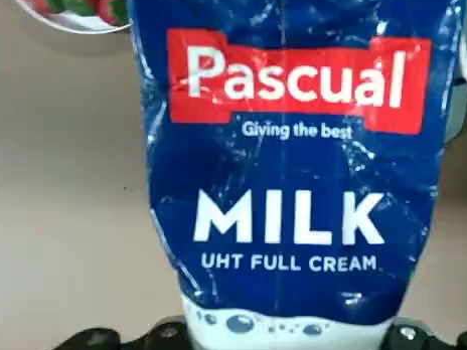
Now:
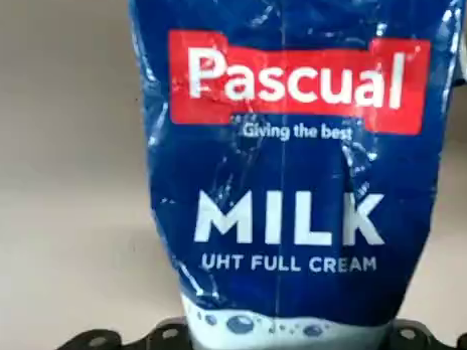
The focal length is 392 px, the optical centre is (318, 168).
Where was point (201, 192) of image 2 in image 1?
moved
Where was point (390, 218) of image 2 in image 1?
moved
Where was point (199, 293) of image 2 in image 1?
moved
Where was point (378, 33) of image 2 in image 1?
moved
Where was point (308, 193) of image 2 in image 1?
moved
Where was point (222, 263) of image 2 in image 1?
moved
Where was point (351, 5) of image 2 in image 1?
moved
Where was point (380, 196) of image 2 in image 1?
moved
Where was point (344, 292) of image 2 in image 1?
moved
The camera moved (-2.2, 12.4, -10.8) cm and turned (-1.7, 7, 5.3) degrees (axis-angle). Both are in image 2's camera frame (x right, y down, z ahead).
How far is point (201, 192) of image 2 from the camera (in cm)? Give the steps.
Same point in image 1: it moved, so can't triangulate
Estimated depth ≈ 7.8 cm
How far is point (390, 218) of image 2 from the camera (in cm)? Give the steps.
Same point in image 1: it moved, so can't triangulate
Estimated depth ≈ 8.1 cm
